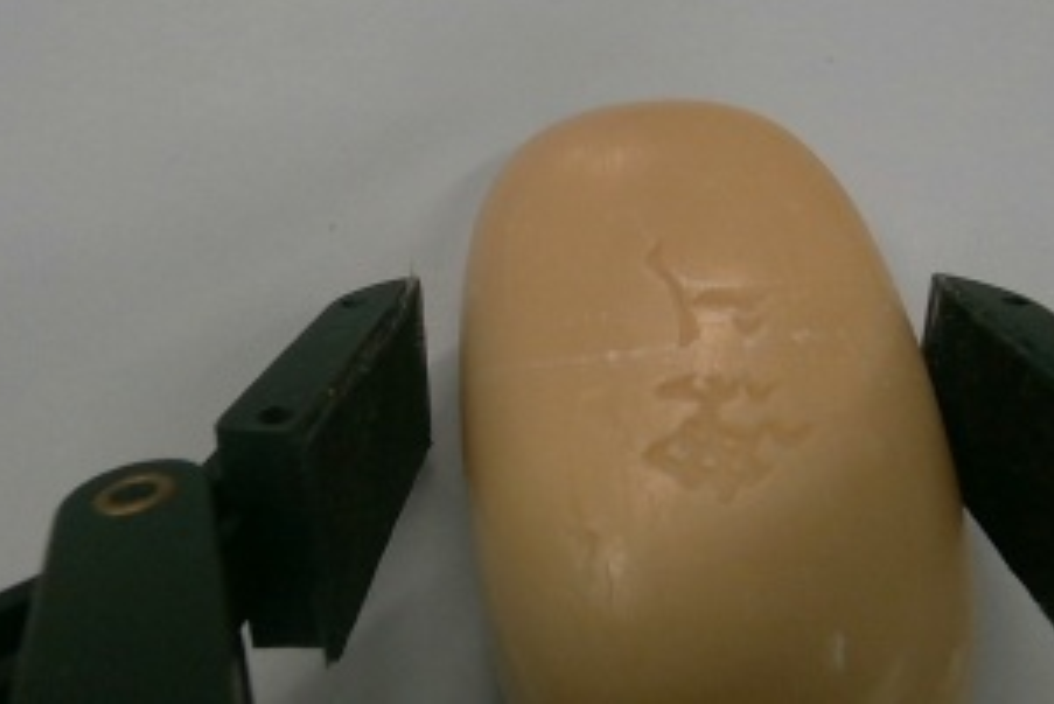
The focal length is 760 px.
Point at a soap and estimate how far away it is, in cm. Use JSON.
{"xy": [712, 481], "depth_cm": 7.0}
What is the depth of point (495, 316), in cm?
8.3
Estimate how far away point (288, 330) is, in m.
0.11
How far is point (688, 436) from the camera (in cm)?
7.2
